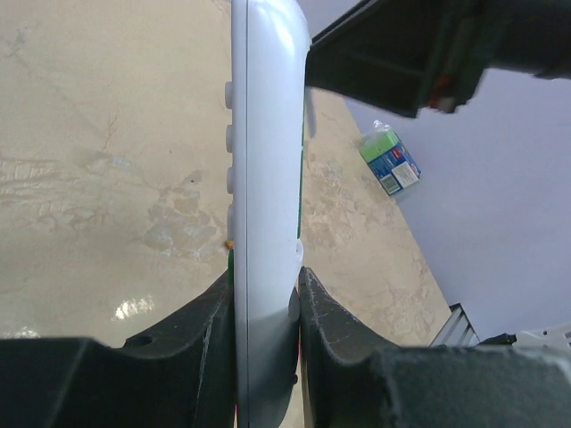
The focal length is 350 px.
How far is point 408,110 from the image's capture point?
0.19m

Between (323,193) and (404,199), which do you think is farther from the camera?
(404,199)

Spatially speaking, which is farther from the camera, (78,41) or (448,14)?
(78,41)

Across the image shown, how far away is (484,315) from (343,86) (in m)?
0.73

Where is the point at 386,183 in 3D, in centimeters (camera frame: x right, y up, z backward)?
(21.1, 7.4, -76.7)

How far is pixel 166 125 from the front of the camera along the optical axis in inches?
14.93

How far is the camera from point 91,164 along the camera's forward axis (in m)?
0.29

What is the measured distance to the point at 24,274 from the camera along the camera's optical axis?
0.23 m

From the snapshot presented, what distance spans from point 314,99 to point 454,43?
1.880ft

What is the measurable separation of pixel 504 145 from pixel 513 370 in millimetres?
803

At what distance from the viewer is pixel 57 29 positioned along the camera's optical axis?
1.087 ft

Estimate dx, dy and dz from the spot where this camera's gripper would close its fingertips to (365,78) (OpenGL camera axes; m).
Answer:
(0.050, 0.102, -0.046)

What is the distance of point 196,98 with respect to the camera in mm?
438

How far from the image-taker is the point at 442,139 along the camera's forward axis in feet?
2.52

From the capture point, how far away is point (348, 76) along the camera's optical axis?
197 mm

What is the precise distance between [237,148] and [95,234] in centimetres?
23.6

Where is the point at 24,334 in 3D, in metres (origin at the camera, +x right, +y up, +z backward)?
(-0.165, -0.073, -0.213)

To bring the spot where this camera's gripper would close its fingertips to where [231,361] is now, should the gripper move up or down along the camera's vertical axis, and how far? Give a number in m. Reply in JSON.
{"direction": "down", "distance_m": 0.020}

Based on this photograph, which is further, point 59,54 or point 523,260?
point 523,260

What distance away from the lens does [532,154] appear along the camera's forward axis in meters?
0.68

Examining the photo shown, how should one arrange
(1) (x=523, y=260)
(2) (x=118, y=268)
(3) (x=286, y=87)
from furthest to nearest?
(1) (x=523, y=260)
(2) (x=118, y=268)
(3) (x=286, y=87)

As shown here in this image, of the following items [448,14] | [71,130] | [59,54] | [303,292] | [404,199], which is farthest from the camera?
[404,199]

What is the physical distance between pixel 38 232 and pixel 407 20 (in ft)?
0.89

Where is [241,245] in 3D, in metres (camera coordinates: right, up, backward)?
(-0.013, -0.008, -0.092)

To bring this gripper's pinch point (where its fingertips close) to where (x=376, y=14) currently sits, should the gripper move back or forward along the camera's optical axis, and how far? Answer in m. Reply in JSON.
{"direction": "forward", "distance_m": 0.026}

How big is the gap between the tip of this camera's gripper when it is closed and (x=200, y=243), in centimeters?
21.0
